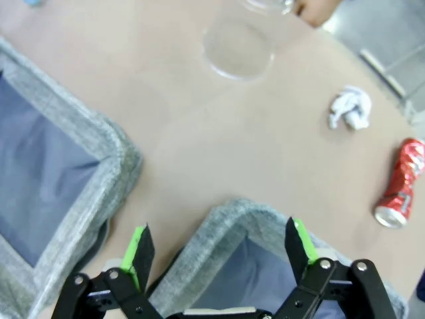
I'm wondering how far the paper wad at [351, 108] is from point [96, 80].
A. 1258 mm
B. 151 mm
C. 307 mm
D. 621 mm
C

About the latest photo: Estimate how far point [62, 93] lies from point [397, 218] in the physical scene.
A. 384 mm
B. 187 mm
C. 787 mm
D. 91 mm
A

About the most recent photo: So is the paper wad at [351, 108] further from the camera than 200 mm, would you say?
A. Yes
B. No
A

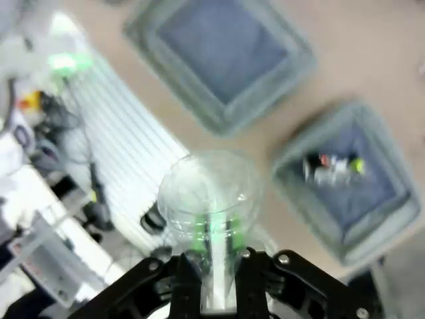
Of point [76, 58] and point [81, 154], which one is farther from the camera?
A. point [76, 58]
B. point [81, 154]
B

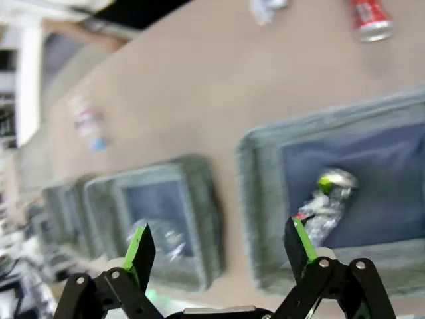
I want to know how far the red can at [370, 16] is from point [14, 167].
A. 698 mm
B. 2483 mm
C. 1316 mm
B

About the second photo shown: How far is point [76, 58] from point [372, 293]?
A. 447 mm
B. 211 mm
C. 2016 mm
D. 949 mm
C

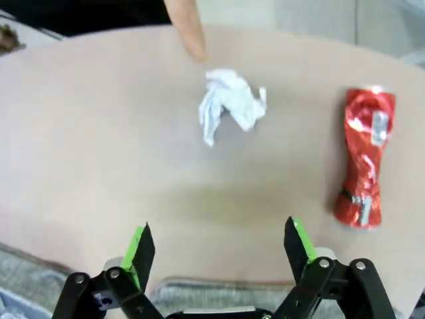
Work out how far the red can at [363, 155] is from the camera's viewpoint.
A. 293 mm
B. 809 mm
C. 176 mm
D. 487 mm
C

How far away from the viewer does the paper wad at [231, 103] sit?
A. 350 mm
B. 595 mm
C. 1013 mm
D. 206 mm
D

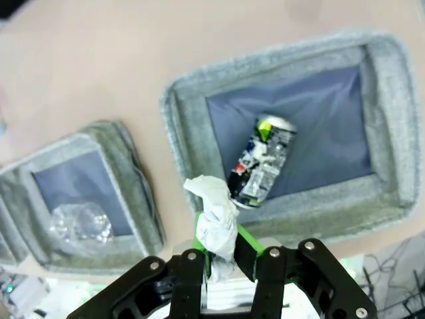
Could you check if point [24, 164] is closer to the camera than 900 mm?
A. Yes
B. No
A

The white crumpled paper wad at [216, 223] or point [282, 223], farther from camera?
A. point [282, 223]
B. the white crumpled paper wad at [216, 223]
A

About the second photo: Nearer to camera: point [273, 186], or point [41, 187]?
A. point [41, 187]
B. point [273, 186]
B

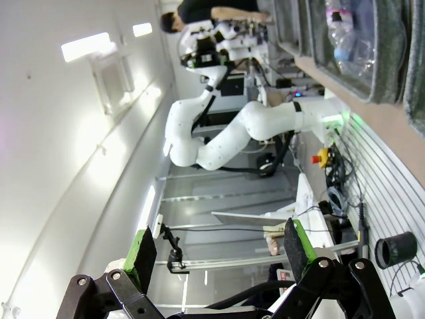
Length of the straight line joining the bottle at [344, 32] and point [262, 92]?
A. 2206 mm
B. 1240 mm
A

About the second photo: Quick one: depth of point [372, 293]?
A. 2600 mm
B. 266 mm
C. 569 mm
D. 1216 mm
D

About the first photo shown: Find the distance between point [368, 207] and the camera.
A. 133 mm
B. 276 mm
B

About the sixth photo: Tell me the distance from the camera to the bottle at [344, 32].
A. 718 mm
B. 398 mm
B

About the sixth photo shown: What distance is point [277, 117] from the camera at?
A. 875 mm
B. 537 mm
A

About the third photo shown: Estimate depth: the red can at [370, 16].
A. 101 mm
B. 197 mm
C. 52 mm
B

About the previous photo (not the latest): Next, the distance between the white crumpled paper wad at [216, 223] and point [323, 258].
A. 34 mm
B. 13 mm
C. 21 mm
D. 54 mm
D

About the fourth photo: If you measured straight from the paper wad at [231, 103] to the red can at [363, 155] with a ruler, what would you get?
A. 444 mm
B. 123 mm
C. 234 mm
B

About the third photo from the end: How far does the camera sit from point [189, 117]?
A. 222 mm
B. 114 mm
A

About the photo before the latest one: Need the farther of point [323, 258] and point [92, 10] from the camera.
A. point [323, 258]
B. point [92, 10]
B

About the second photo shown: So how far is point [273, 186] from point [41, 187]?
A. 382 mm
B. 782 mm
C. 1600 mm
B

